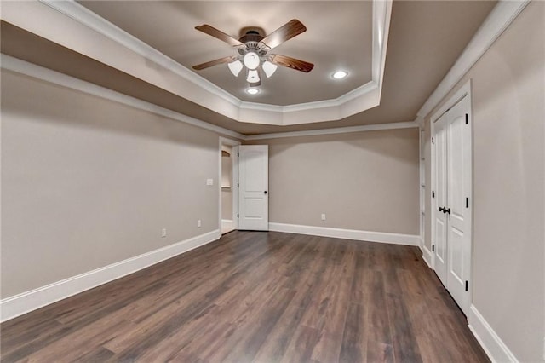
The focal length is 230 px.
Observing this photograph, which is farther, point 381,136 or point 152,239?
point 381,136

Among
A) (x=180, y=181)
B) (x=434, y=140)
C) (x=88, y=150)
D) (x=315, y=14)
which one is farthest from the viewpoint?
(x=180, y=181)

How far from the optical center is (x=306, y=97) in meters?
4.21

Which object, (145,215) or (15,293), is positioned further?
(145,215)

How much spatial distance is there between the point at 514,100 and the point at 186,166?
4.12 meters

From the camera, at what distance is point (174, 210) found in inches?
153

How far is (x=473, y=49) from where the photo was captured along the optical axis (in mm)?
1921

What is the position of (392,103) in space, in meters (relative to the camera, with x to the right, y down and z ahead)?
(1.80, -1.16, 3.42)

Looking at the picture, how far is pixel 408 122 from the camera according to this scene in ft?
14.7

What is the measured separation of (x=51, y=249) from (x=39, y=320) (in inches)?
26.4

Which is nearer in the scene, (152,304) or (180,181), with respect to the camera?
(152,304)

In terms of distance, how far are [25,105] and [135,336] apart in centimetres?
241

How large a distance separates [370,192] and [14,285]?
17.2ft

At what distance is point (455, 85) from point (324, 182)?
3045 mm

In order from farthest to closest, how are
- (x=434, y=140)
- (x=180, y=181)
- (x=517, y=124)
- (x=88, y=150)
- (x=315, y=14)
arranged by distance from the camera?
(x=180, y=181)
(x=434, y=140)
(x=88, y=150)
(x=315, y=14)
(x=517, y=124)

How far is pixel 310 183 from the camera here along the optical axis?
17.5ft

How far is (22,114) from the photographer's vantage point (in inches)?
87.0

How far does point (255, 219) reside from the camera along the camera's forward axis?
18.7ft

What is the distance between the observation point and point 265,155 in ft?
18.5

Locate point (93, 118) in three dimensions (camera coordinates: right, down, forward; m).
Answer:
(-2.17, -0.77, 2.77)

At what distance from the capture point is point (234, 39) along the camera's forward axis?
2.04 meters

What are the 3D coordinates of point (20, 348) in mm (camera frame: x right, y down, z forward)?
(-1938, 1282, 1763)

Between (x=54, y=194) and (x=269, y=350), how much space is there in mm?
2656
